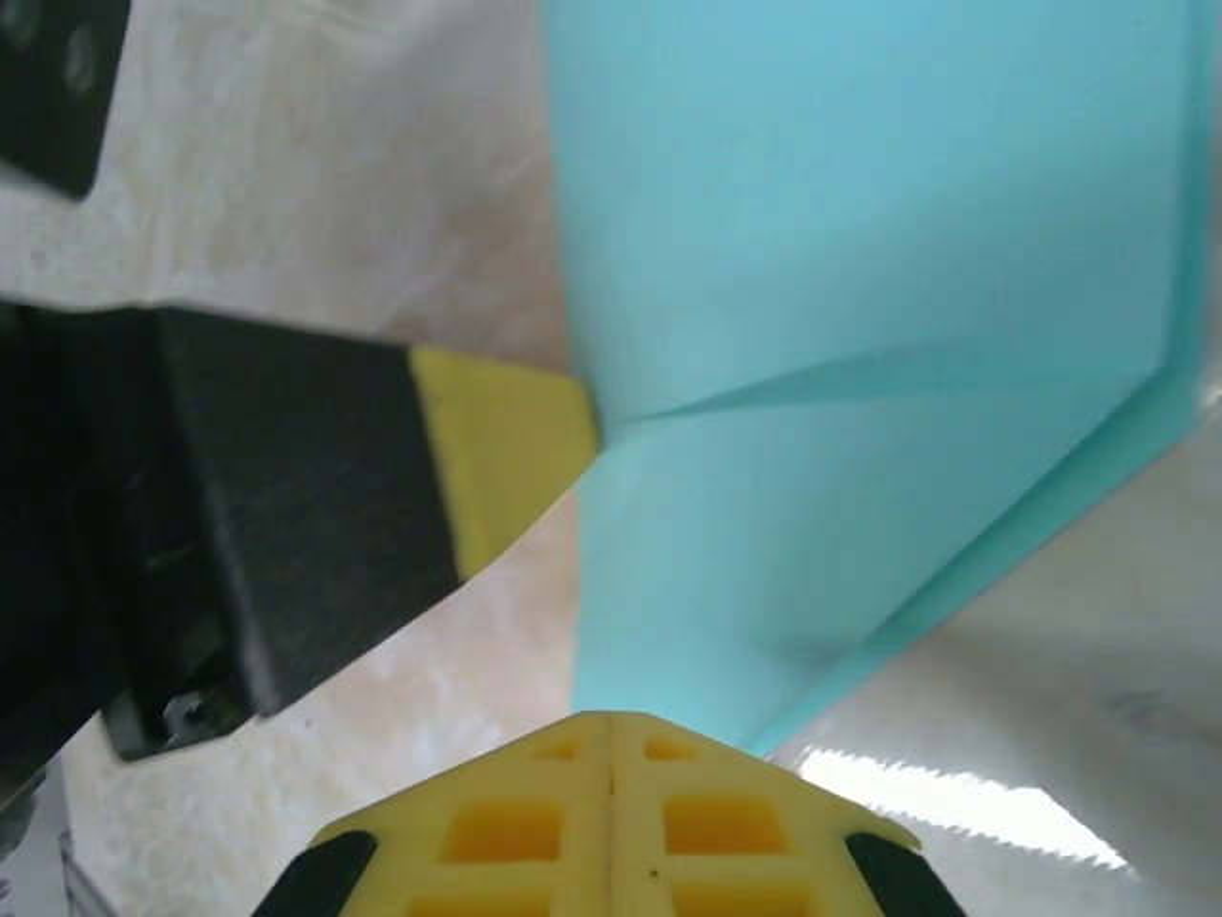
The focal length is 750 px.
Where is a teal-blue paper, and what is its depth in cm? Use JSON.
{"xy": [884, 243], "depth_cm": 10.2}
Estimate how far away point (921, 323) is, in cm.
9.9
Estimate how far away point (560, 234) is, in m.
0.143
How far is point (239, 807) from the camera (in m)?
0.287
